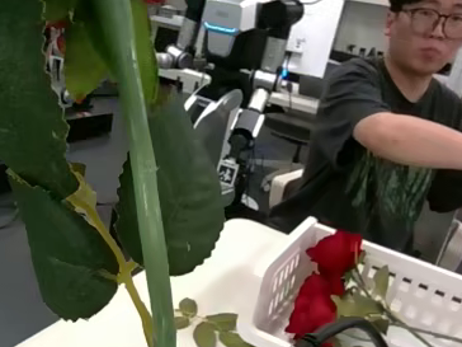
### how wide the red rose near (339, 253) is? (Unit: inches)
3.4 inches

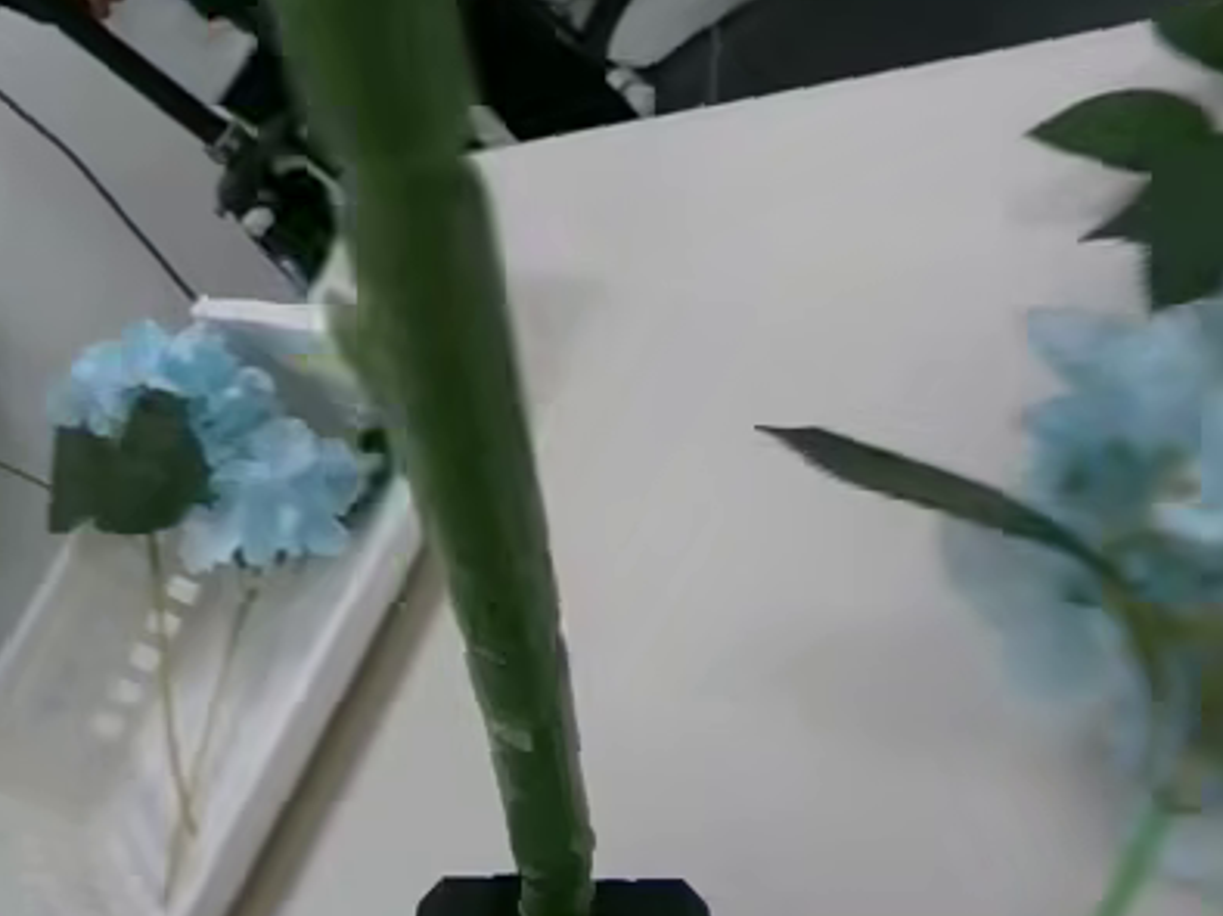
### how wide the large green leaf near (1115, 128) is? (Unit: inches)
1.1 inches

